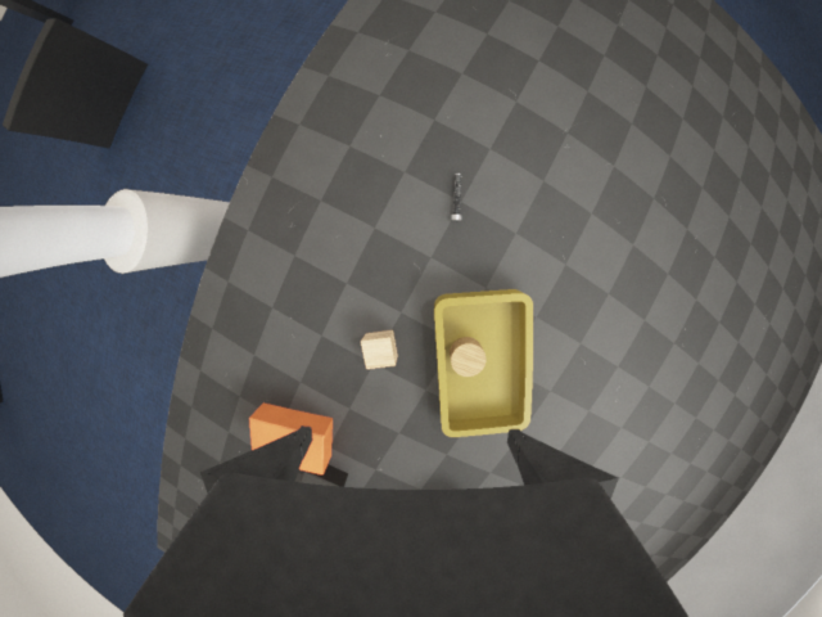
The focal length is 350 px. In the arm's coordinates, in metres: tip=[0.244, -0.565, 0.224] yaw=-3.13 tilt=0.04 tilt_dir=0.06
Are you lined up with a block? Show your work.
Block: at (379, 348)
Where the gripper would land: (418, 338)
Error right in the picture ≈ -0.031 m
Error up in the picture ≈ -0.003 m
Picture right, in the arm's axes = (cos(yaw), sin(yaw)) = (cos(-3.13), sin(-3.13)) = (-1.000, -0.012)
Picture up, in the arm's axes = (-sin(yaw), cos(yaw)) = (0.012, -1.000)
Move = error right · picture right + error up · picture up = -0.031 · (-1.000, -0.012) + (-0.003) · (0.012, -1.000) = (0.031, 0.003) m
New position = tip + move = (0.244, -0.565) + (0.031, 0.003) = (0.275, -0.562) m
Distance to move = √(0.031² + 0.003²) = 0.031 m
Lined up (within 0.02 m)? 0.031 ≥ 0.02, so no
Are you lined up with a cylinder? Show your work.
Cylinder: at (466, 356)
Where the gripper would land: (418, 338)
Error right in the picture ≈ 0.040 m
Error up in the picture ≈ -0.007 m
Picture right, in the arm's axes = (cos(yaw), sin(yaw)) = (cos(-3.13), sin(-3.13)) = (-1.000, -0.012)
Picture up, in the arm's axes = (-sin(yaw), cos(yaw)) = (0.012, -1.000)
Move = error right · picture right + error up · picture up = 0.040 · (-1.000, -0.012) + (-0.007) · (0.012, -1.000) = (-0.040, 0.007) m
New position = tip + move = (0.244, -0.565) + (-0.040, 0.007) = (0.204, -0.558) m
Distance to move = √((-0.040)² + 0.007²) = 0.041 m
Lined up (within 0.02 m)? 0.041 ≥ 0.02, so no
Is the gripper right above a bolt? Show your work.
Bolt: at (456, 199)
Where the gripper would land: (418, 338)
Error right in the picture ≈ 0.028 m
Error up in the picture ≈ 0.117 m
Picture right, in the arm's axes = (cos(yaw), sin(yaw)) = (cos(-3.13), sin(-3.13)) = (-1.000, -0.012)
Picture up, in the arm's axes = (-sin(yaw), cos(yaw)) = (0.012, -1.000)
Move = error right · picture right + error up · picture up = 0.028 · (-1.000, -0.012) + 0.117 · (0.012, -1.000) = (-0.027, -0.117) m
New position = tip + move = (0.244, -0.565) + (-0.027, -0.117) = (0.217, -0.682) m
Distance to move = √((-0.027)² + (-0.117)²) = 0.120 m
Lined up (within 0.02 m)? 0.120 ≥ 0.02, so no
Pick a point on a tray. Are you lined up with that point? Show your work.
Tray: at (504, 369)
Where the gripper would land: (418, 338)
Error right in the picture ≈ 0.077 m
Error up in the picture ≈ -0.027 m
Picture right, in the arm's axes = (cos(yaw), sin(yaw)) = (cos(-3.13), sin(-3.13)) = (-1.000, -0.012)
Picture up, in the arm's axes = (-sin(yaw), cos(yaw)) = (0.012, -1.000)
Move = error right · picture right + error up · picture up = 0.077 · (-1.000, -0.012) + (-0.027) · (0.012, -1.000) = (-0.077, 0.026) m
New position = tip + move = (0.244, -0.565) + (-0.077, 0.026) = (0.167, -0.539) m
Distance to move = √((-0.077)² + 0.026²) = 0.081 m
Lined up (within 0.02 m)? 0.081 ≥ 0.02, so no
